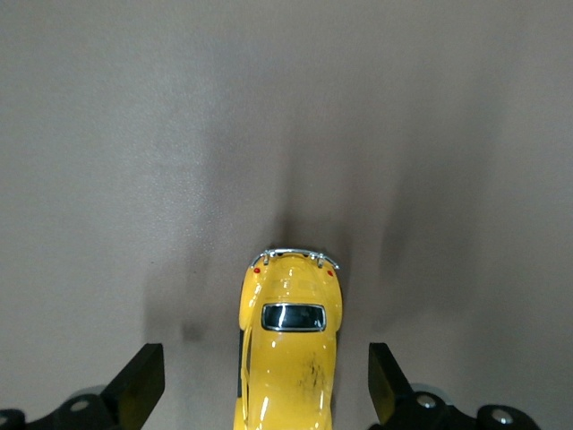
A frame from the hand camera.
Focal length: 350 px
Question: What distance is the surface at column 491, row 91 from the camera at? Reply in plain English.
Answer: Relative to the camera, the surface at column 491, row 91 sits at a depth of 6.2 in.

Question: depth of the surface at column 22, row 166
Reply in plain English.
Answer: Seen from the camera, the surface at column 22, row 166 lies at a depth of 5.9 in.

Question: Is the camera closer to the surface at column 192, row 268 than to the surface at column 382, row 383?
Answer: No

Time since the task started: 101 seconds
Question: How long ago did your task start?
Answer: Your task started 101 seconds ago.

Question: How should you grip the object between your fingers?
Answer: Gently, by its sides

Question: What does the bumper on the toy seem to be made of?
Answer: Shiny chrome-like metal or plastic

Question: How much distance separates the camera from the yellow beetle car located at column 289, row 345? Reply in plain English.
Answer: The z-distance from the camera to the yellow beetle car located at column 289, row 345 is 5.0 in.

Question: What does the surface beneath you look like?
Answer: It is a plain, smooth grey surface with soft shadows on it.

